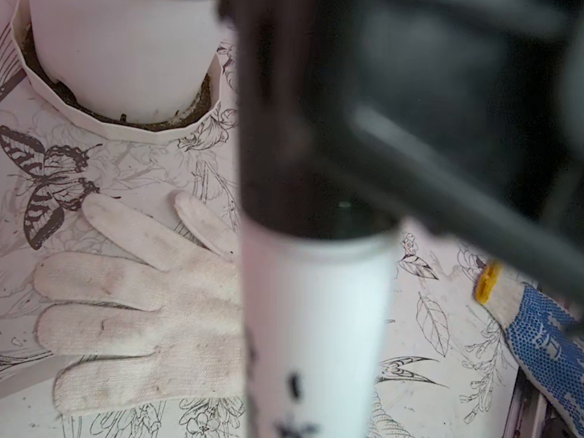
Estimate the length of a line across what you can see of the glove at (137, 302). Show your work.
Real span ≈ 12.5 cm
Edge pixels: (130, 208), (145, 402)
Span in the image = sqrt((145 - 130)^2 + (402 - 208)^2) = 195 px
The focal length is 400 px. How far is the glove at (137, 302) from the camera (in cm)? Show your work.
Depth = focal length * real span / span in the image = 400 * 12.5 / 195 = 25.6 cm
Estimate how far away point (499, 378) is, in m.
0.400
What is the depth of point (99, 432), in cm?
23.2
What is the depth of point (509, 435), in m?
0.372
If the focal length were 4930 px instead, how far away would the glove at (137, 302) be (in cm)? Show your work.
Depth = focal length * real span / span in the image = 4930 * 12.5 / 195 = 316.0 cm
